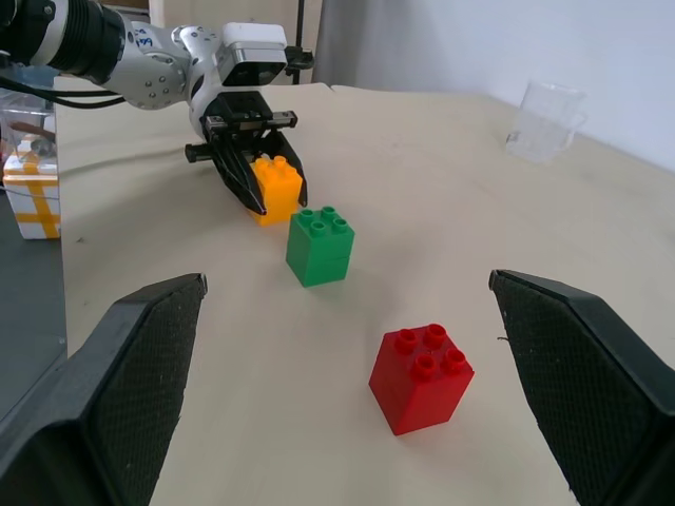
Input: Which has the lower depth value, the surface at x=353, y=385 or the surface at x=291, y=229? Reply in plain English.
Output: The surface at x=353, y=385 is closer to the camera.
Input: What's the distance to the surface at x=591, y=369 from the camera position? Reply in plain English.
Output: I'd estimate 0.067 m.
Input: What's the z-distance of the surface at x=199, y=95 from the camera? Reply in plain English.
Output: Looks like 0.323 m.
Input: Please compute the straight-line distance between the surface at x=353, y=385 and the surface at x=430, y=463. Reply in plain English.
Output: Roughly 0.050 m.
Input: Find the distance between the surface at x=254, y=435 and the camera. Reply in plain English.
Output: About 0.180 m.
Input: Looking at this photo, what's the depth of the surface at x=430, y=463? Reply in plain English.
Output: The depth is 0.181 m.
